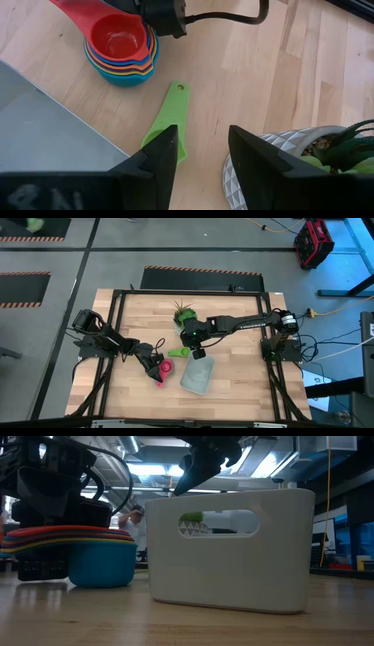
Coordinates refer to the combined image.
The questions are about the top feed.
Tell me whether the jaws would still fall short of the lone green cup at pixel (174, 113) once pushed 2 inches along their axis. Return a boolean. Answer: true
Aligning with the red cup at pixel (120, 36). Lateral correction? Vertical correction? Answer in inches. Answer: 3.5 inches left and 2.1 inches up
Test item: indicate whether the lone green cup at pixel (174, 113) is located left or right of the gripper. Answer: left
what depth is the red cup at pixel (120, 36) at
Answer in inches. Answer: 8.6 inches
